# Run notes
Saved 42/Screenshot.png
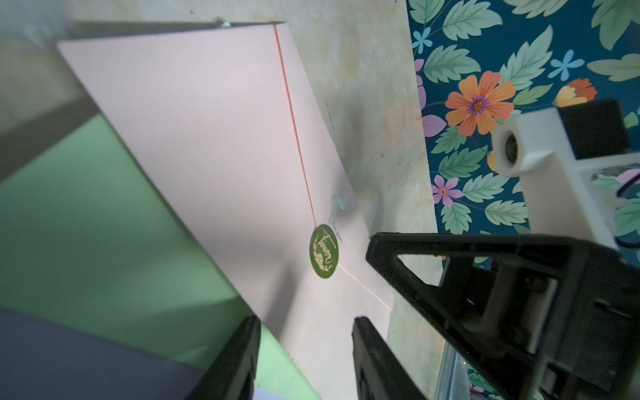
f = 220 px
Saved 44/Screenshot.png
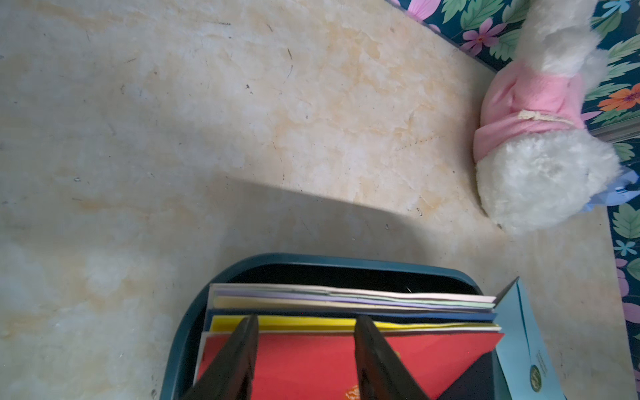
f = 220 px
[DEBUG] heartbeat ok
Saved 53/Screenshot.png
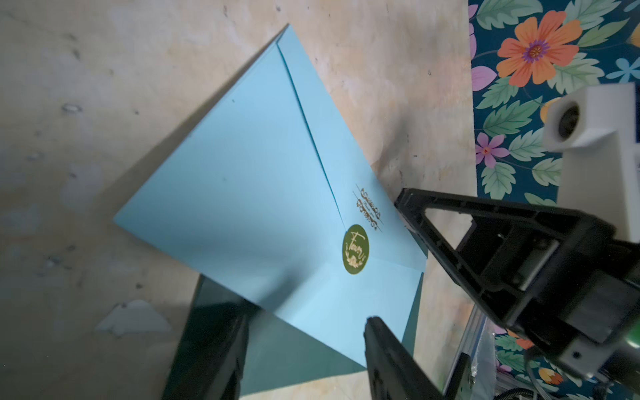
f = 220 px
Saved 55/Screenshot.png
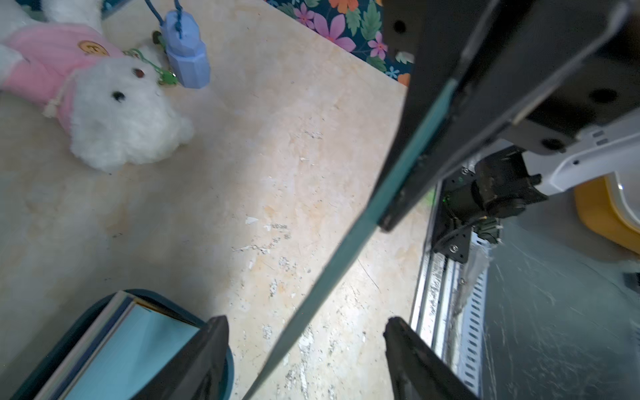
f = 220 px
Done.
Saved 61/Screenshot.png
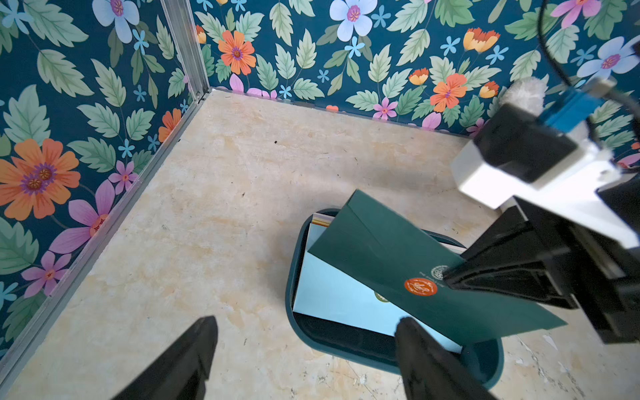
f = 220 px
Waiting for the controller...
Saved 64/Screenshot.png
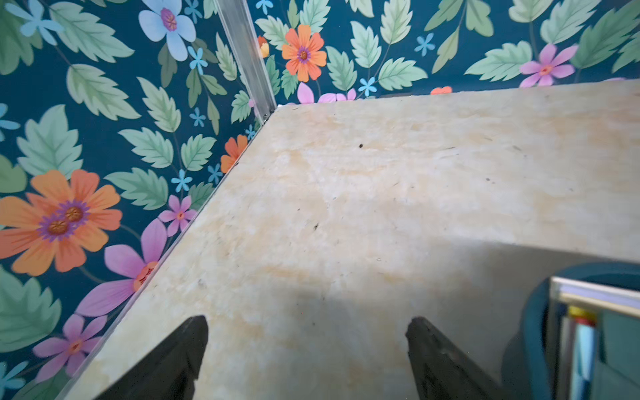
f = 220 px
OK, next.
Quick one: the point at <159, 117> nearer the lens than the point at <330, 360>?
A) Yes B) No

B) No

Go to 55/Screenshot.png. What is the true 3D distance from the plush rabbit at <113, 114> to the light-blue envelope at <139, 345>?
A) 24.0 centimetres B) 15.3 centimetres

A) 24.0 centimetres

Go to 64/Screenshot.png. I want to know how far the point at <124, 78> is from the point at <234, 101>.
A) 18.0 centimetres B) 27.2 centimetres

A) 18.0 centimetres

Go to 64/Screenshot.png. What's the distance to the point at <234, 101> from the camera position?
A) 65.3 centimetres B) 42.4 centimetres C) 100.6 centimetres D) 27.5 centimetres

B) 42.4 centimetres

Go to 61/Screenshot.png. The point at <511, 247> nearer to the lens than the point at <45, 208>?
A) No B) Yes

B) Yes

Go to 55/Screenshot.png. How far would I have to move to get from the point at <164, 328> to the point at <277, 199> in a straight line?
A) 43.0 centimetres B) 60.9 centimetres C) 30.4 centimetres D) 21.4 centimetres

D) 21.4 centimetres

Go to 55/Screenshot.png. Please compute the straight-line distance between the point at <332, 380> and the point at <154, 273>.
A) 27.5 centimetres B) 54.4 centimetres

A) 27.5 centimetres

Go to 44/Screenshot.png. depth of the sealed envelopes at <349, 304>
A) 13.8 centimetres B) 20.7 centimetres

A) 13.8 centimetres

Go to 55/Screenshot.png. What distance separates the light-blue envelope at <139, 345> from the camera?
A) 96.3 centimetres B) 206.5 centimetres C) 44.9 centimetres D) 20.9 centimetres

D) 20.9 centimetres

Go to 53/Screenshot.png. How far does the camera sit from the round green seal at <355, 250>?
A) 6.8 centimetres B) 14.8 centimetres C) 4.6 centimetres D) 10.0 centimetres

B) 14.8 centimetres

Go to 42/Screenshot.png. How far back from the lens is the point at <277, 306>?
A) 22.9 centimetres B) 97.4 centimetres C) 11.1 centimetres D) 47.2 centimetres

C) 11.1 centimetres

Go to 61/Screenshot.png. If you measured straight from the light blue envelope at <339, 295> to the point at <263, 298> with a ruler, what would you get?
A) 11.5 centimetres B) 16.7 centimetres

A) 11.5 centimetres

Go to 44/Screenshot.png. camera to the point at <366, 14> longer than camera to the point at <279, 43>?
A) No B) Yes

B) Yes

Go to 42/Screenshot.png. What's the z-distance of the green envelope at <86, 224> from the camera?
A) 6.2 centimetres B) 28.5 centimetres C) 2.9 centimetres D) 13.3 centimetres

A) 6.2 centimetres

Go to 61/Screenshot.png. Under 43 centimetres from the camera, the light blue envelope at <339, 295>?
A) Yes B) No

A) Yes

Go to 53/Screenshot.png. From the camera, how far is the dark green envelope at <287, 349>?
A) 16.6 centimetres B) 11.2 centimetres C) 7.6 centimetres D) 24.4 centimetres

B) 11.2 centimetres

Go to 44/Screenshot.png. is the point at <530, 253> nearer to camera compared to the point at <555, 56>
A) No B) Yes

A) No

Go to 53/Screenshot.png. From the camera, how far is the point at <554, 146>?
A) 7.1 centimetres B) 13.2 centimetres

B) 13.2 centimetres

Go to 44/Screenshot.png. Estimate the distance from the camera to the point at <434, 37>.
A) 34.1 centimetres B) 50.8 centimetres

A) 34.1 centimetres

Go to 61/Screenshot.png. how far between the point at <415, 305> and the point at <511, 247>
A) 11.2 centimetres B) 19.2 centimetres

A) 11.2 centimetres

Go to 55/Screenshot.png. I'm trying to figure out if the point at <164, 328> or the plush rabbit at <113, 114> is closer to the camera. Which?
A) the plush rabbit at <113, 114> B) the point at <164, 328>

B) the point at <164, 328>

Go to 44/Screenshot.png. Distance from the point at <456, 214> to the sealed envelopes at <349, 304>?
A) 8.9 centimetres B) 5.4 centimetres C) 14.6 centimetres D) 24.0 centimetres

D) 24.0 centimetres

